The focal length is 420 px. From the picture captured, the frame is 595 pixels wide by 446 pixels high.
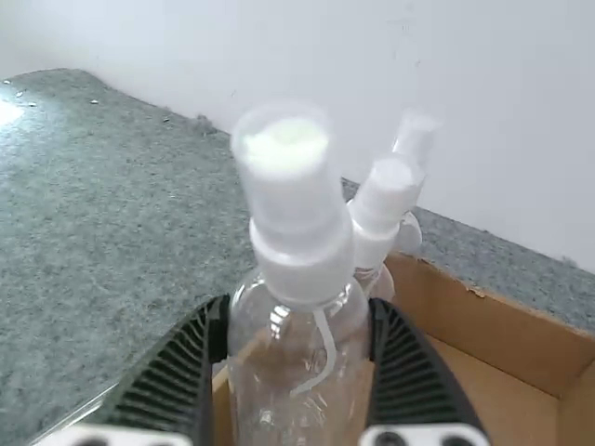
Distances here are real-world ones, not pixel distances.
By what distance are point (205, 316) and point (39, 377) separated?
0.568 ft

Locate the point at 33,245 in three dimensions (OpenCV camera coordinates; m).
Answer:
(-0.199, 0.016, 0.307)

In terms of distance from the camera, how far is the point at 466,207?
0.401 metres

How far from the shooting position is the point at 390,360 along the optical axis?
0.099 metres

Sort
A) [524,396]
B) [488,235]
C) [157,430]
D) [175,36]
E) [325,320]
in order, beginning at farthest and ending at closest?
[175,36], [488,235], [524,396], [325,320], [157,430]

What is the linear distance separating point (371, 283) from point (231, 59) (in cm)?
37.3

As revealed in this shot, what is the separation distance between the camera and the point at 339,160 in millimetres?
448

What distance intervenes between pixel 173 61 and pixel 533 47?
0.387 metres

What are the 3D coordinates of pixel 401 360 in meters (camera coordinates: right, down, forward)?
(0.022, 0.032, 0.097)

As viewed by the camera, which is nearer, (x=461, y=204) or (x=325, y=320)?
(x=325, y=320)

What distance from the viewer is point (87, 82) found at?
1.904 ft

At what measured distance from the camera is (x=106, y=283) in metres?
0.285

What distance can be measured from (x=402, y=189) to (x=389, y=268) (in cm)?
13.6

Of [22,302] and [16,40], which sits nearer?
[22,302]

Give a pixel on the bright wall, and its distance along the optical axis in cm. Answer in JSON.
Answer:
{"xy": [483, 65], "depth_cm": 34.2}

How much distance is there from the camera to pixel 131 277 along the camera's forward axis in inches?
11.52

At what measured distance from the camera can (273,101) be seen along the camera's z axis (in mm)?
459

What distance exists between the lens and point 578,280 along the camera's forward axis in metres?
0.355
